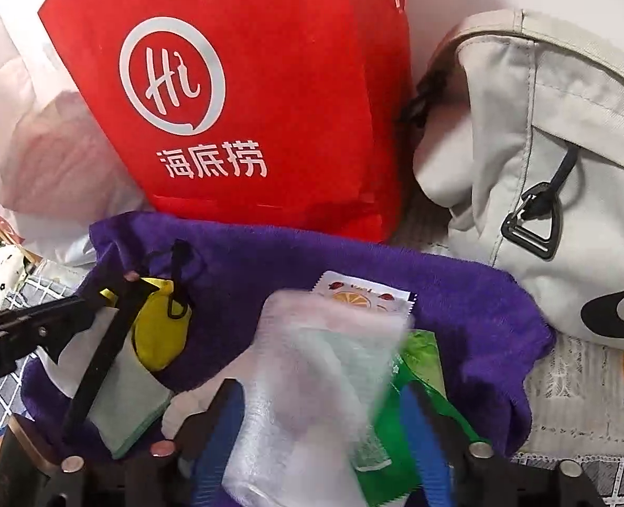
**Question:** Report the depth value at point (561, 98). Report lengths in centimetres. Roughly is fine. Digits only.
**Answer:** 10

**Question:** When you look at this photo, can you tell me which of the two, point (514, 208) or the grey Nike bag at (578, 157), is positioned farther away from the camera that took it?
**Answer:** point (514, 208)

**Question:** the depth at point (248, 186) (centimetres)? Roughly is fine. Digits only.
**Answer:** 21

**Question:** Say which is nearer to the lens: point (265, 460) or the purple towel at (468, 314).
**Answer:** point (265, 460)

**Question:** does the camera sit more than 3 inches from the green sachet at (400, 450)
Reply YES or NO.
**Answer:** YES

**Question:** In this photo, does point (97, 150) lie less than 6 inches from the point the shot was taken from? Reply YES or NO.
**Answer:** NO

